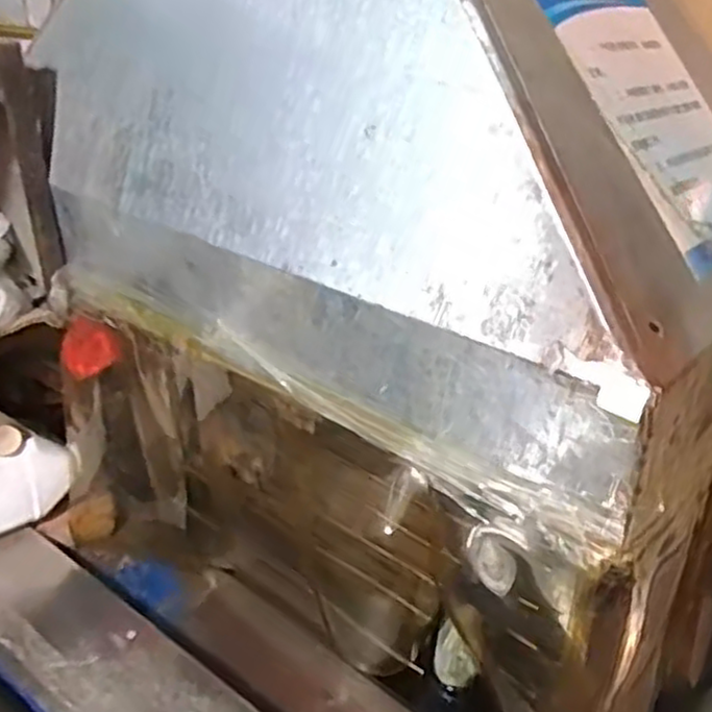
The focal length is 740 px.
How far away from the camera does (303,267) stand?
25.30 inches

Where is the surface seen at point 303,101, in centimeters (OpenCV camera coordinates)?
(-4.1, -21.5, 63.9)

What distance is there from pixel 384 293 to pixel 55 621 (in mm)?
696

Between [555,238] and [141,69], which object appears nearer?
[555,238]

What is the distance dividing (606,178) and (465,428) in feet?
0.72

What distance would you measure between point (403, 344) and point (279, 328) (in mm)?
157

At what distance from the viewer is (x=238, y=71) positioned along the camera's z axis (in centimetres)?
69.2

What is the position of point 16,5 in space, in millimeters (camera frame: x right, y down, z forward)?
(-439, -461, 1040)

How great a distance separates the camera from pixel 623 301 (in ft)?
1.58

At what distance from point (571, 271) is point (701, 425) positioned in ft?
0.65

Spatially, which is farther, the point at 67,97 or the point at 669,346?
the point at 67,97

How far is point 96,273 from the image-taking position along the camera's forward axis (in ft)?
2.93

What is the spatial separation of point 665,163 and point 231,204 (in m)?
0.38

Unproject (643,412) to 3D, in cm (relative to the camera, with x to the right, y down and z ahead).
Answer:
(19.0, 3.7, 46.7)

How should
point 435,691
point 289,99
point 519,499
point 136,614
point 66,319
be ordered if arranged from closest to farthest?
1. point 519,499
2. point 289,99
3. point 435,691
4. point 66,319
5. point 136,614

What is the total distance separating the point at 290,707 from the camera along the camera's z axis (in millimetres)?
832

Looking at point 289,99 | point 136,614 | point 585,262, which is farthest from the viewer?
point 136,614

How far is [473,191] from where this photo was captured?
1.755ft

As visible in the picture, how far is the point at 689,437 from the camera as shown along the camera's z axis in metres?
0.56

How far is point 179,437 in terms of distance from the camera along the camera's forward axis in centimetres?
91.7

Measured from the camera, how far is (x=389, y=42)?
1.902 ft

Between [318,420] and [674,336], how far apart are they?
13.41 inches

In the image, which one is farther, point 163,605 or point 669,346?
point 163,605
